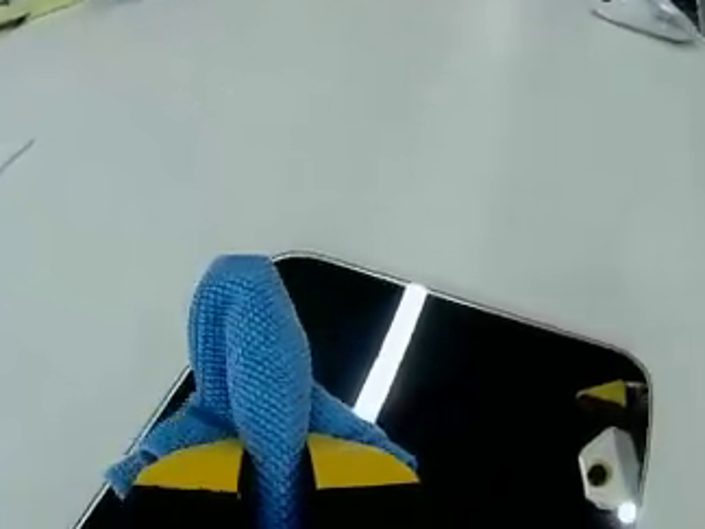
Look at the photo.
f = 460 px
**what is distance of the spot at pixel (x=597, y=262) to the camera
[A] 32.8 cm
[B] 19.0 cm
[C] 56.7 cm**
B

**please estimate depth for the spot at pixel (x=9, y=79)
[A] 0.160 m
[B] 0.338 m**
B

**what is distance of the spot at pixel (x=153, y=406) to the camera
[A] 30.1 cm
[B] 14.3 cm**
B

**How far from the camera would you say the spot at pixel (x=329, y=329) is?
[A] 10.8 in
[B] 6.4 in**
B

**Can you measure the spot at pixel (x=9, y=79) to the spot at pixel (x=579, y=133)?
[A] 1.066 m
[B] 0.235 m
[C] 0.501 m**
C

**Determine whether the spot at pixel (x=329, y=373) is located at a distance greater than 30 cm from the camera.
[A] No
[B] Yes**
A

